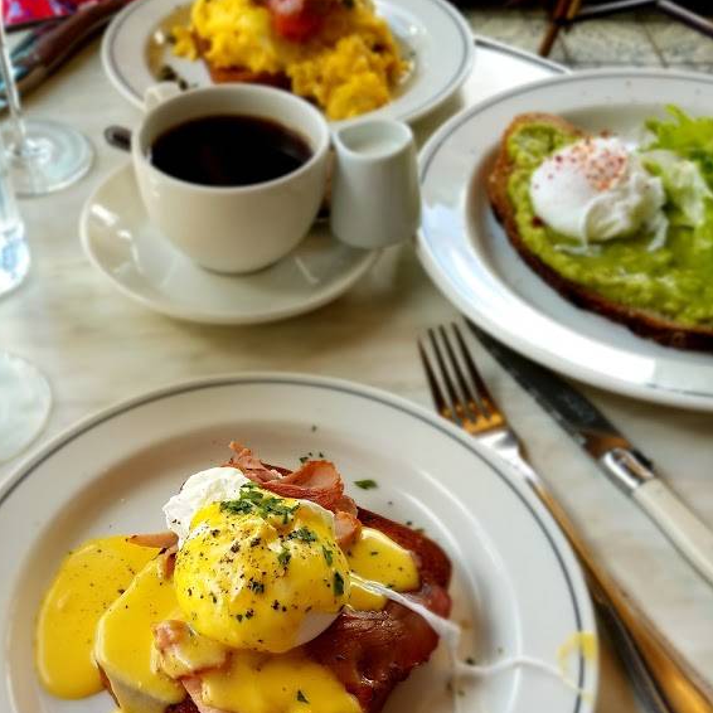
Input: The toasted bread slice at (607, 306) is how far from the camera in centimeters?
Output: About 58.9 cm.
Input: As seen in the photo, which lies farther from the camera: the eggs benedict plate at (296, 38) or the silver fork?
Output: The eggs benedict plate.
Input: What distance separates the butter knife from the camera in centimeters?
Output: About 49.1 cm.
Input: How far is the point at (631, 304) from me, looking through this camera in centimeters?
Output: About 58.8 cm.
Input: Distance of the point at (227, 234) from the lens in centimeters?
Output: About 56.4 cm.
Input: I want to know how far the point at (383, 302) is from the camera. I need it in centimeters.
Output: About 59.9 cm.
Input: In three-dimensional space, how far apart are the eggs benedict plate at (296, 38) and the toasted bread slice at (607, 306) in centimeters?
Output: About 28.8 cm.
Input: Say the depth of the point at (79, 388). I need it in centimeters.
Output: About 56.8 cm.
